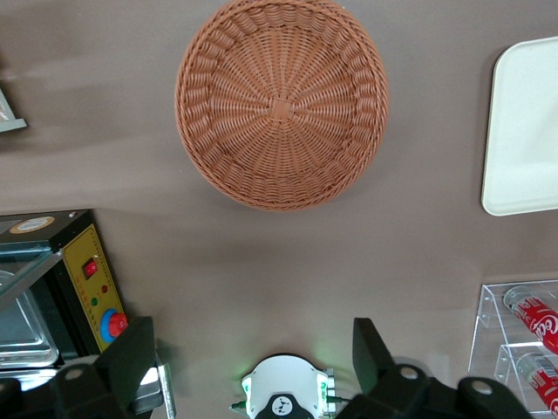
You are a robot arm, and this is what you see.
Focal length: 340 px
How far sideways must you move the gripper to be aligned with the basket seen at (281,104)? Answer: Right by 0.5 inches.
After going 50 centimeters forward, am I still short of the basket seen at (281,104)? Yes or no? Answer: No.
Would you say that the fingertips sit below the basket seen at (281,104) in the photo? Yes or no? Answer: Yes.
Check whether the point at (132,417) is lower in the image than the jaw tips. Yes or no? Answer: Yes.
